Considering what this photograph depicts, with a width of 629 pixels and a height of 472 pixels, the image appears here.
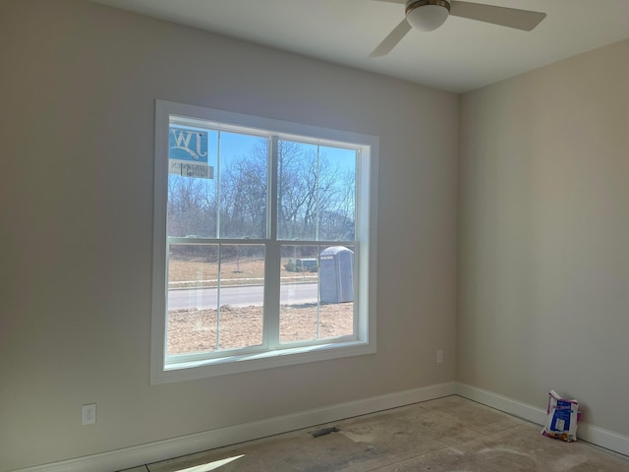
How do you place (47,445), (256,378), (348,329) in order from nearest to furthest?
1. (47,445)
2. (256,378)
3. (348,329)

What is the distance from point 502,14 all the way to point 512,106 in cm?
183

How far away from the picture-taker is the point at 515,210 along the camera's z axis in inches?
143

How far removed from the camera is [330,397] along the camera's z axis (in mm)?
3385

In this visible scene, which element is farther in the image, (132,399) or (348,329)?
(348,329)

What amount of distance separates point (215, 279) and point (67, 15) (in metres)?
1.83

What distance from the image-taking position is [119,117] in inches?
104

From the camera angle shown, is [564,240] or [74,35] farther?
[564,240]

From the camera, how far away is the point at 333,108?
3.44 meters

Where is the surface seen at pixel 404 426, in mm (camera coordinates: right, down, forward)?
(689, 1457, 3297)

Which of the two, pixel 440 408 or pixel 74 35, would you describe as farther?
pixel 440 408

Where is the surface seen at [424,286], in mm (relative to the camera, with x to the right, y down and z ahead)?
(997, 461, 3916)

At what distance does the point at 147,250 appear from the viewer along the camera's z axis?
271 cm

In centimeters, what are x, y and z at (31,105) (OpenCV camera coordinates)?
(-159, -73, 241)

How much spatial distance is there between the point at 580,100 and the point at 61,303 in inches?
148

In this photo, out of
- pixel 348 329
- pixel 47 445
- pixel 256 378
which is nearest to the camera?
pixel 47 445

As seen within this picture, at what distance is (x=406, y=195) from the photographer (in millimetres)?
3820

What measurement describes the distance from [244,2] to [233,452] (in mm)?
2810

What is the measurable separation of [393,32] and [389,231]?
1.81 metres

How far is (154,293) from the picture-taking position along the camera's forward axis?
273 centimetres

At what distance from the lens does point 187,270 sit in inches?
115

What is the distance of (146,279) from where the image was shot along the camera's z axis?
2.71 metres

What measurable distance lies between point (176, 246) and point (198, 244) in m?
0.14
